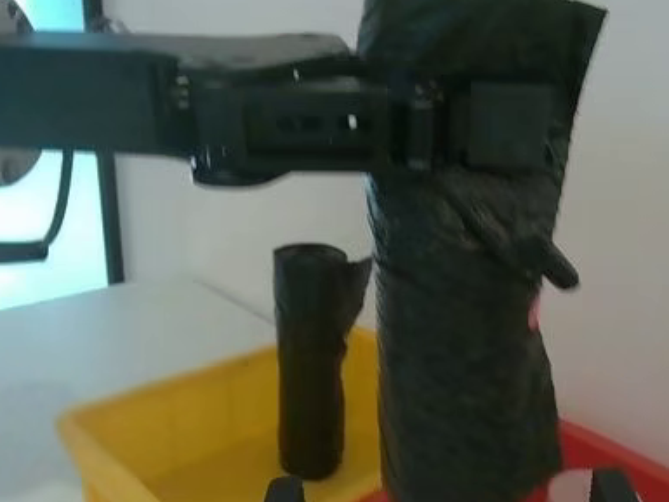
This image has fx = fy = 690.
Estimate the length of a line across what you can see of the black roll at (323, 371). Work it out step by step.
Actual size ≈ 16.1 cm
Opposite edges: (323, 245), (323, 476)
Size in pixels = 476 - 245 = 231 px
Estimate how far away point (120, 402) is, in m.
0.429
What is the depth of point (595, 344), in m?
0.475
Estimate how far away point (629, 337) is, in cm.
45.7
